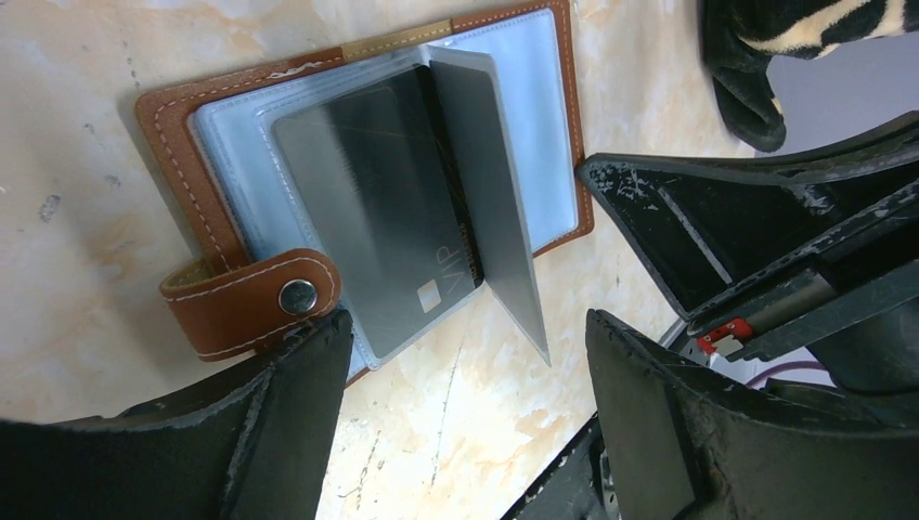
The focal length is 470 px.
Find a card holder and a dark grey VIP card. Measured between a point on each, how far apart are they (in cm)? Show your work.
Card holder: at (167, 107), depth: about 11.2 cm
Dark grey VIP card: at (365, 146), depth: about 14.7 cm
Difference in the image plane: about 4.1 cm
Depth difference = 14.7 - 11.2 = 3.5 cm
Total distance = sqrt(difference in the image plane^2 + depth difference^2) = sqrt(4.1^2 + 3.5^2) = 5.4 cm
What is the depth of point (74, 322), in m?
0.11
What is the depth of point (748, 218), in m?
0.17
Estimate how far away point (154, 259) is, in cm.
11.7
